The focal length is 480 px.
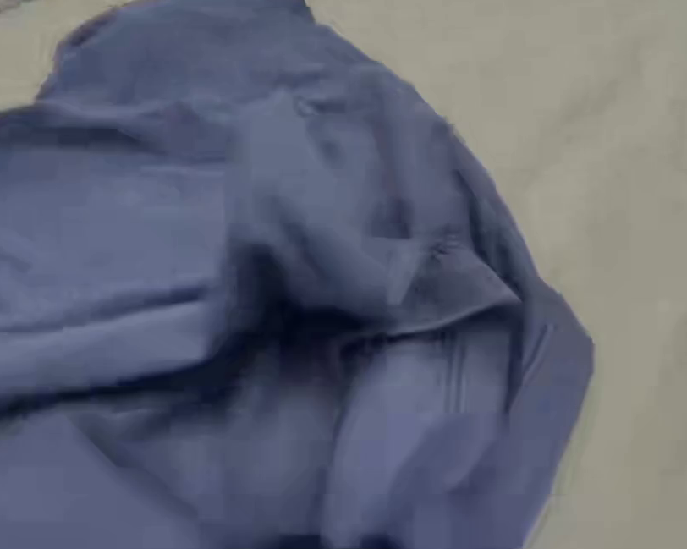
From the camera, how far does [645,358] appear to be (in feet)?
0.421

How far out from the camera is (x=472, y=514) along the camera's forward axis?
100 mm

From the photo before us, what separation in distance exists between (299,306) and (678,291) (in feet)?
0.428

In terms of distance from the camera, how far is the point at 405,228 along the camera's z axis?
0.156 metres

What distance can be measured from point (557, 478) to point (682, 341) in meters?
0.068

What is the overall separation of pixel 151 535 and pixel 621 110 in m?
0.274

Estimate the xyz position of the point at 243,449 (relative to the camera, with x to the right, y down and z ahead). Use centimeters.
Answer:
(-2.6, 4.5, 11.7)

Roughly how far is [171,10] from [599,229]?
0.802 ft

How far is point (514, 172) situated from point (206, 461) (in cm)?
15.6

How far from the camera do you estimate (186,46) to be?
0.231 m

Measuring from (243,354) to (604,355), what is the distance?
107 millimetres

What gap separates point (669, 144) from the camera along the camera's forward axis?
200 millimetres

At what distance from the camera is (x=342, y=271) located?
0.448ft

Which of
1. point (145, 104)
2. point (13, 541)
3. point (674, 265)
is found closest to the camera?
point (13, 541)

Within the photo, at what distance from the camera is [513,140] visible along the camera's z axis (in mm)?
201

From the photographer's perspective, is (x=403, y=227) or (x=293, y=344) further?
(x=403, y=227)

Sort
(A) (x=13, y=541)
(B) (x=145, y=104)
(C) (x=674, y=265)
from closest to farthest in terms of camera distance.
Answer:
1. (A) (x=13, y=541)
2. (C) (x=674, y=265)
3. (B) (x=145, y=104)

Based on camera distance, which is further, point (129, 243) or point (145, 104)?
point (145, 104)

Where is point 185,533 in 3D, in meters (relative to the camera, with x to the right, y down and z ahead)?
(-0.039, 0.063, 0.102)

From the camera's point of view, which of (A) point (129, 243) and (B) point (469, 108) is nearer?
(A) point (129, 243)

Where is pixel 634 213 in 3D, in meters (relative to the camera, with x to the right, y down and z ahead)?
(0.115, -0.027, 0.168)

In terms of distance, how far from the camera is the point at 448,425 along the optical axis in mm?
112

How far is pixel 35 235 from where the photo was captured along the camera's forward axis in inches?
6.49
